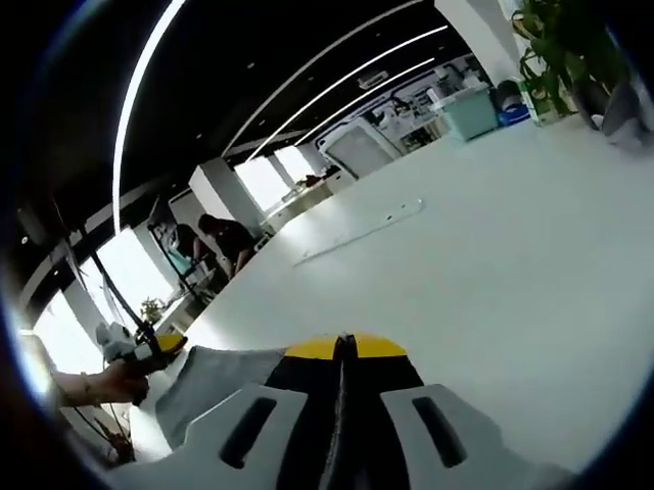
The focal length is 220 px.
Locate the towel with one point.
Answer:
(209,378)

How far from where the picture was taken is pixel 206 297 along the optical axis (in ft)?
5.978

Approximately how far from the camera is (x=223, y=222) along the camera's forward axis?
1993 millimetres

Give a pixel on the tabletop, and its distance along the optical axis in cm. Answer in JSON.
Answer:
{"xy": [492, 255], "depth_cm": 14.9}

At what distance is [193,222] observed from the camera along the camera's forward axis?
3868 mm

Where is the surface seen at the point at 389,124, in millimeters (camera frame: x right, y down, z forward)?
(744, -1662, 2796)

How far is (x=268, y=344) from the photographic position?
23.2 cm

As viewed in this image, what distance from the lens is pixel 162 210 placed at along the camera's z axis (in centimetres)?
138.0

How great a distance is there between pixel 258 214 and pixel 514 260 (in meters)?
4.578

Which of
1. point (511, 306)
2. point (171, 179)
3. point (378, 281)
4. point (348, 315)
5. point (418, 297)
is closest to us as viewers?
point (511, 306)

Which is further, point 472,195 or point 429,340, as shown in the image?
point 472,195

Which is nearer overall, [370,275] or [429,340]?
[429,340]

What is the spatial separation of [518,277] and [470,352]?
0.218ft

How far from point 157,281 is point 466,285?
15.018 ft

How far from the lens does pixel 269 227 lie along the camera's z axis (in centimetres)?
344.1

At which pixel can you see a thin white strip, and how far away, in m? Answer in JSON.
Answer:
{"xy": [358, 230], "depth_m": 0.399}

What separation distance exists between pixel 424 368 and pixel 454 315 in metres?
0.043

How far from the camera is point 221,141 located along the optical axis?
11.649ft

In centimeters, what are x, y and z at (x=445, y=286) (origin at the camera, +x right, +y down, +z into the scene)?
(8.7, 4.0, 15.9)

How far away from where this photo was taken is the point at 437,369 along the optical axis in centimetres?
10.4
